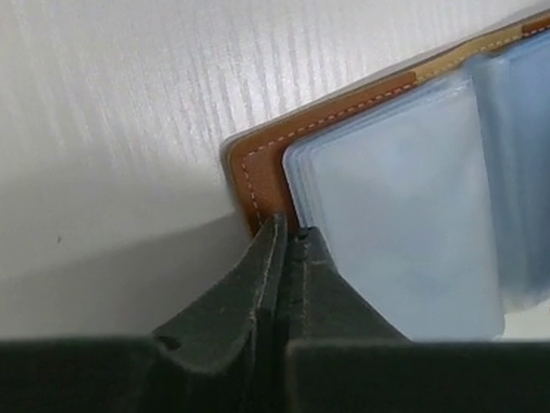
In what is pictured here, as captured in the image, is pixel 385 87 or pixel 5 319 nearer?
pixel 5 319

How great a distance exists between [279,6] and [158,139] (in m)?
0.04

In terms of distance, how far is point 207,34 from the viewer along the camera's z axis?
0.427ft

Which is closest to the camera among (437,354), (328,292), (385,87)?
(437,354)

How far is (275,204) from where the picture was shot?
14.7cm

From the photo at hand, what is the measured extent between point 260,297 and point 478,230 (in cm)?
10.3

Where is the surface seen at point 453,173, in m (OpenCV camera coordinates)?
(0.052, -0.010, 0.163)

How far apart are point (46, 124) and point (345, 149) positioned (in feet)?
0.23

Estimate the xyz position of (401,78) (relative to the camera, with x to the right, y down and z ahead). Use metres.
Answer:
(0.035, -0.035, 0.155)

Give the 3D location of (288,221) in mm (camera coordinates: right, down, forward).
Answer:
(4, 4, 148)

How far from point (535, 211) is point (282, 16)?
0.344 feet

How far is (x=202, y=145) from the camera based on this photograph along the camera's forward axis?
0.454ft

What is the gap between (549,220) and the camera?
0.606ft

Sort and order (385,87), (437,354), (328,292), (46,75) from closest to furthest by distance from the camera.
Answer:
(437,354)
(328,292)
(46,75)
(385,87)

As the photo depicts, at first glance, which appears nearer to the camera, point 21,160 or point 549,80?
point 21,160

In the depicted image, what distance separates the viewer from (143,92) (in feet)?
0.42

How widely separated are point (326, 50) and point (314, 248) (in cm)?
5.4

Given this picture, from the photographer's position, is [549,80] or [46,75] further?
[549,80]

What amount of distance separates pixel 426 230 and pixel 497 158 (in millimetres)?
32

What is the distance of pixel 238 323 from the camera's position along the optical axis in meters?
0.09

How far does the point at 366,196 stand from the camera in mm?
153

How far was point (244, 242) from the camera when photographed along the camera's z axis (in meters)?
0.15

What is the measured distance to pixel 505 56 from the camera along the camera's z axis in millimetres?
160
